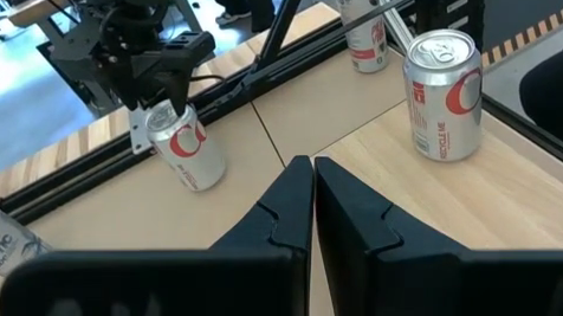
The silver-and-red can at pixel (444,60) is how far from the camera?
~12.3 in
Hey, how wide's the silver-and-red can at pixel (444,60)?
~2.4 in
How long is the silver-and-red can at pixel (444,60), as best you can tell?
~4.9 in
